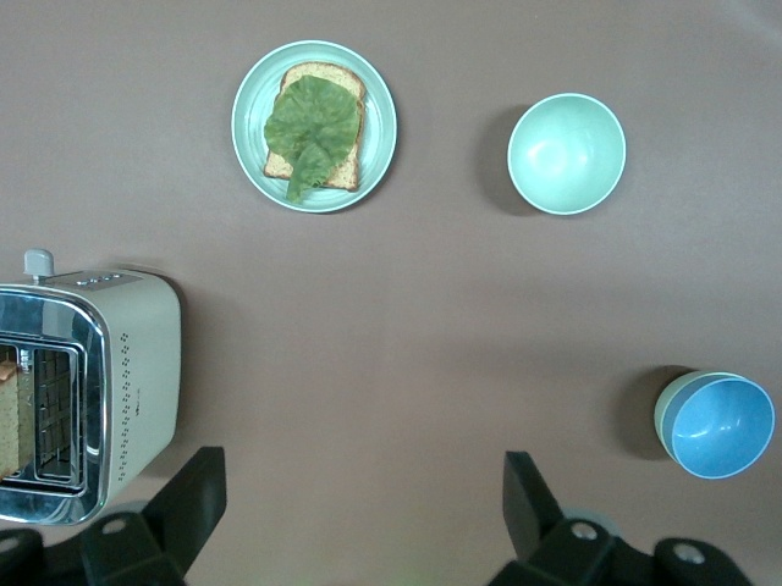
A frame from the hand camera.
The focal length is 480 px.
left/right shift for the toaster located at (86, 392) = Left: 0.298m.
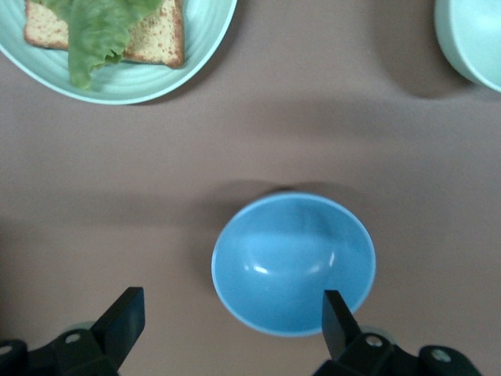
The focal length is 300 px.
left/right shift for the blue bowl located at (293, 262) = Right: 0.051m.
